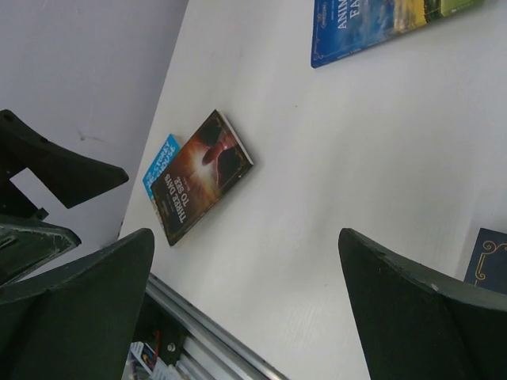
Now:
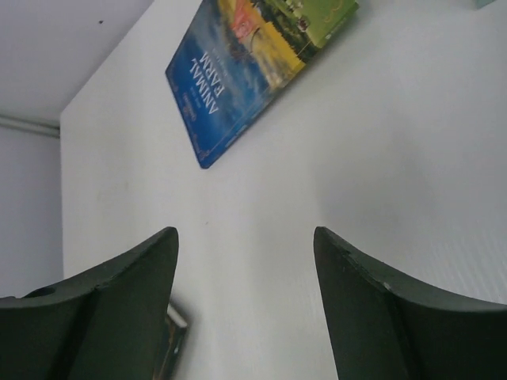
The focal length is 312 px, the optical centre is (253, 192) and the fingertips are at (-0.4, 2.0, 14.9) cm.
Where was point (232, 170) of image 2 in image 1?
[334, 77]
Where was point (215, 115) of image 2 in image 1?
[341, 31]
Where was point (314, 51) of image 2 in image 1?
[438, 16]
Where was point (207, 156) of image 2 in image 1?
[320, 59]
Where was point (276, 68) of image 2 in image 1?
[405, 17]
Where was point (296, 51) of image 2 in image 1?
[426, 11]
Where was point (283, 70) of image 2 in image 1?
[409, 21]
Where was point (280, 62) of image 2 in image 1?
[410, 13]
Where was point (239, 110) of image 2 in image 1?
[362, 36]
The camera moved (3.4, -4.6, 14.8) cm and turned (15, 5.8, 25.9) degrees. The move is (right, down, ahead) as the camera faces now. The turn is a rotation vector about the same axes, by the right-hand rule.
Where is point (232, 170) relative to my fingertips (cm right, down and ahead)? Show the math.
Same point in image 1: (334, 77)
Lens distortion: small
With the camera's turn undone = (334, 77) rotated by (-15, -5.8, -25.9) degrees = (262, 147)
Disparity in x = 262 - 232 = 30 px
Pixels from centre = 262 - 253 = 9 px
Depth = (focal length * move right - pixels from centre * move ahead) / disparity = (312 * 3.4 - 9 * 14.8) / 30 = (1060.8 - 133.2) / 30 = 927.6 / 30 = 30.9 cm
Right of the camera = (x - centre x) * depth / focal length = (232 - 253) * 30.9 / 312 = -2.1 cm
Down from the camera = (y - centre y) * depth / focal length = (170 - 192) * 30.9 / 312 = -2.2 cm
From the fingertips = (right, down, depth) - fingertips = (-2.1, -2.2, 30.9) - (-0.4, 2.0, 14.9) = (-1.7, -4.2, 16.0) cm
Would closing now pinch that exact spot? no
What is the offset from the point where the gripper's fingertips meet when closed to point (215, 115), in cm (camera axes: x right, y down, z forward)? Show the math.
Same point in image 1: (341, 31)
Lens distortion: small
With the camera's turn undone = (341, 31) rotated by (-15, -5.8, -25.9) degrees = (249, 110)
Disparity in x = 249 - 215 = 34 px
Pixels from centre = 249 - 253 = -4 px
Depth = (focal length * move right - pixels from centre * move ahead) / disparity = (312 * 3.4 - (-4) * 14.8) / 34 = (1060.8 - (-59.2)) / 34 = 1120 / 34 = 32.9 cm
Right of the camera = (x - centre x) * depth / focal length = (215 - 253) * 32.9 / 312 = -4.0 cm
Down from the camera = (y - centre y) * depth / focal length = (115 - 192) * 32.9 / 312 = -8.1 cm
From the fingertips = (right, down, depth) - fingertips = (-4.0, -8.1, 32.9) - (-0.4, 2.0, 14.9) = (-3.6, -10.1, 18.0) cm
Would closing now pinch that exact spot? no
